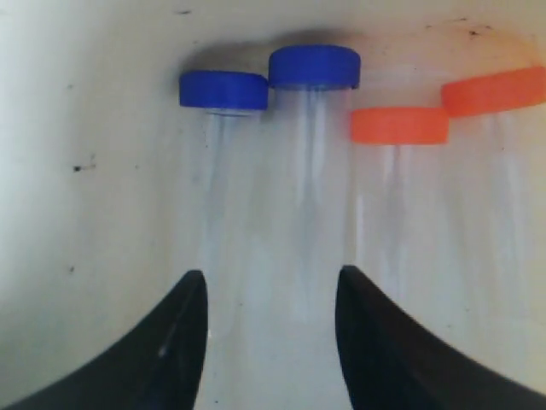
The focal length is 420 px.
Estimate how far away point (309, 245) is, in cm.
18.3
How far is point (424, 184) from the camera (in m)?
0.177
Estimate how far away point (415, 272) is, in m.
0.183
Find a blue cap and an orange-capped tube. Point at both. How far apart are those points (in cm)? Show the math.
Blue cap: pixel (223, 90), depth ≈ 14.7 cm
Orange-capped tube: pixel (389, 125), depth ≈ 16.3 cm
Gap across the image ≈ 6.3 cm
Depth gap = 16.3 - 14.7 = 1.6 cm
Total distance = sqrt(gap across the image^2 + depth gap^2) = sqrt(6.3^2 + 1.6^2) = 6.5 cm
